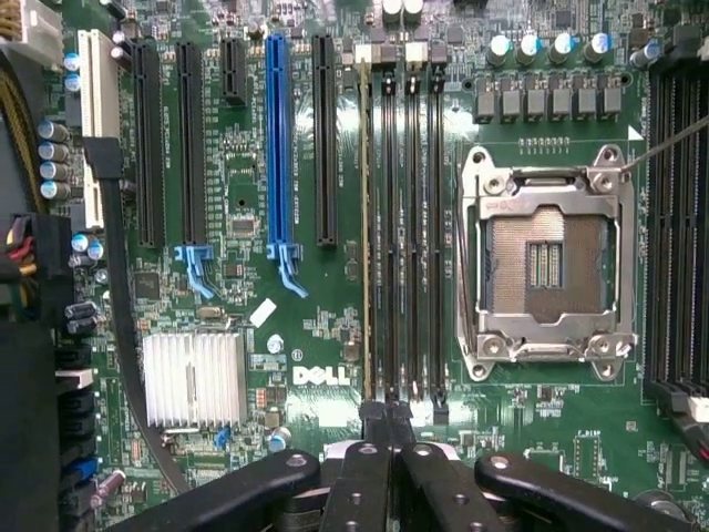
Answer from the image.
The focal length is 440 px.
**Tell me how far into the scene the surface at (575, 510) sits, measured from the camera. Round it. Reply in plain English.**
8 cm or so.

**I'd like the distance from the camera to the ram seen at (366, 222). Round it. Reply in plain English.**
That's 19 cm.

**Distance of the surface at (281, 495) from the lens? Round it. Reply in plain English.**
About 9 cm from the camera.

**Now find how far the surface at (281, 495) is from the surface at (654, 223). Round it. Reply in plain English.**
Around 19 cm, point to point.

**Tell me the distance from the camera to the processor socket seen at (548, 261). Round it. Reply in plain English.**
Looks like 19 cm.

